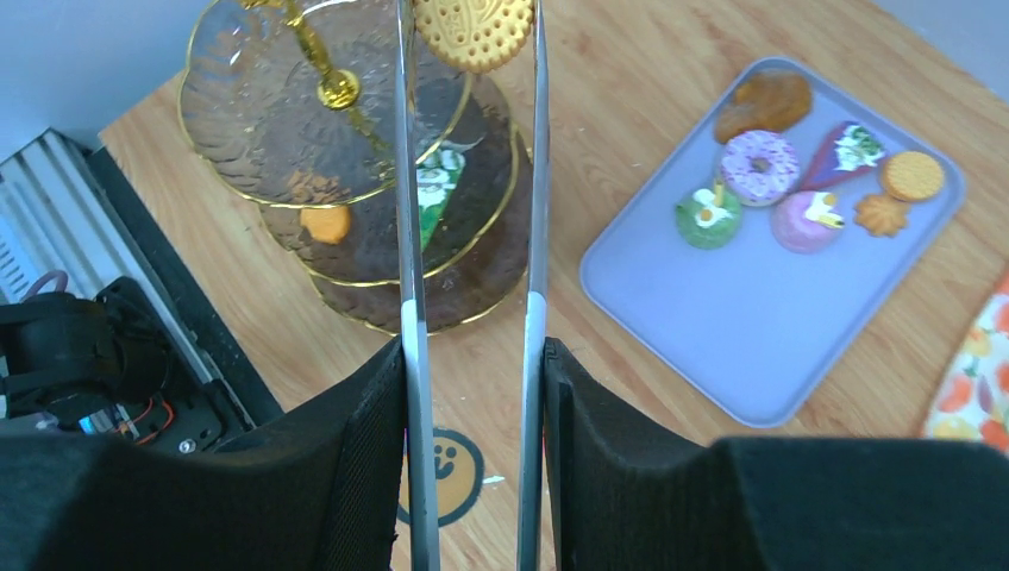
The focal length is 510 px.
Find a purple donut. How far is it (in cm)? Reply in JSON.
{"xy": [758, 165], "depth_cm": 45.3}
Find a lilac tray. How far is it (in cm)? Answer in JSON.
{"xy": [747, 312], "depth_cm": 45.4}
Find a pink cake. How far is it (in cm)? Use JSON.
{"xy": [807, 225], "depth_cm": 43.7}
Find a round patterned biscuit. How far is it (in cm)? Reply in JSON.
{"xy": [474, 30], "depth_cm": 20.2}
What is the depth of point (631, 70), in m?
0.52
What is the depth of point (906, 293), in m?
0.45
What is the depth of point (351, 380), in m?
0.11
